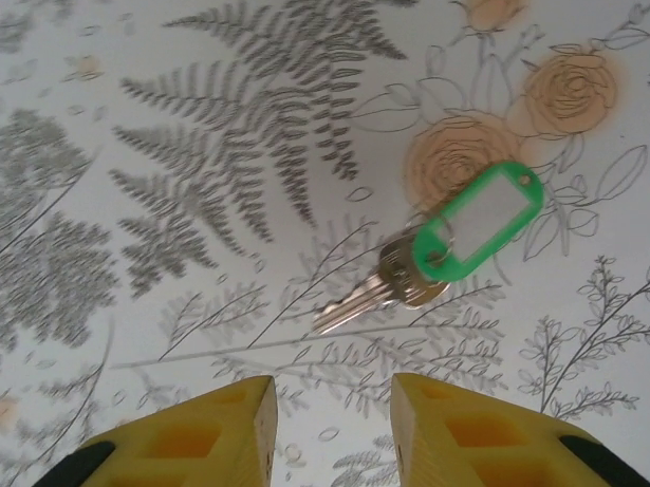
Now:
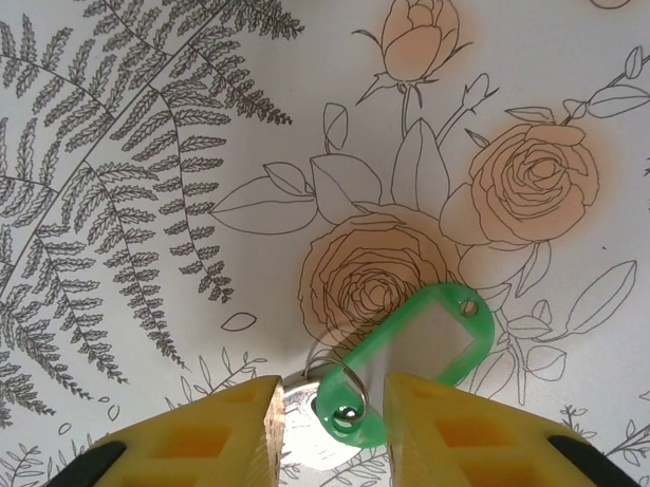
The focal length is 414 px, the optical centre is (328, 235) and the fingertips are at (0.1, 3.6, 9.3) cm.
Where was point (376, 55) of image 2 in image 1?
[464, 15]
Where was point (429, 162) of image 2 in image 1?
[497, 81]
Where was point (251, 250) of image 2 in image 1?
[372, 143]
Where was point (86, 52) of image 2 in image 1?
[276, 19]
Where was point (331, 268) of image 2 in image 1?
[427, 155]
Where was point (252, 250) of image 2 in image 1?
[373, 143]
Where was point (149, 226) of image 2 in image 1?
[304, 128]
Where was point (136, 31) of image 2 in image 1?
[311, 5]
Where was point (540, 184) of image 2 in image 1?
[574, 94]
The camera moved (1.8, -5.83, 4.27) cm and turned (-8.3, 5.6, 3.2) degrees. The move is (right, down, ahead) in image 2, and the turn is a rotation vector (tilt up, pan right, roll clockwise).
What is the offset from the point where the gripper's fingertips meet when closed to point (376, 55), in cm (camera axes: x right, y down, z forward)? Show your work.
Same point in image 1: (464, 15)
Lens distortion: small
With the camera's turn undone = (464, 15) rotated by (8.3, -5.6, -3.2) degrees = (416, -68)
Parallax in y = -68 - 55 = -123 px
Pixels from centre = -68 - 235 = -303 px
Depth = (focal length * move down - pixels from centre * move ahead) / parallax = (414 * (-5.83) - (-303) * 4.27) / (-123) = (-2413.62 - (-1293.81)) / (-123) = -1119.81 / (-123) = 9.1 cm
Right of the camera = (x - centre x) * depth / focal length = (376 - 328) * 9.1 / 414 = 1.1 cm
Down from the camera = (y - centre y) * depth / focal length = (55 - 235) * 9.1 / 414 = -4.0 cm
From the fingertips = (right, down, depth) - fingertips = (1.1, -4.0, 9.1) - (0.1, 3.6, 9.3) = (1.0, -7.6, -0.2) cm
If I closed now, would that point be between the fingertips? no
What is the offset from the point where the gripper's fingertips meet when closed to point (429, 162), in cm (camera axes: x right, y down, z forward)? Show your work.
Same point in image 1: (497, 81)
Lens distortion: small
With the camera's turn undone = (497, 81) rotated by (8.3, -5.6, -3.2) degrees = (450, 6)
Parallax in y = 6 - 162 = -156 px
Pixels from centre = 6 - 235 = -229 px
Depth = (focal length * move down - pixels from centre * move ahead) / parallax = (414 * (-5.83) - (-229) * 4.27) / (-156) = (-2413.62 - (-977.83)) / (-156) = -1435.79 / (-156) = 9.2 cm
Right of the camera = (x - centre x) * depth / focal length = (429 - 328) * 9.2 / 414 = 2.2 cm
Down from the camera = (y - centre y) * depth / focal length = (162 - 235) * 9.2 / 414 = -1.6 cm
From the fingertips = (right, down, depth) - fingertips = (2.2, -1.6, 9.2) - (0.1, 3.6, 9.3) = (2.1, -5.2, -0.1) cm
If I closed now, would that point be between the fingertips? no
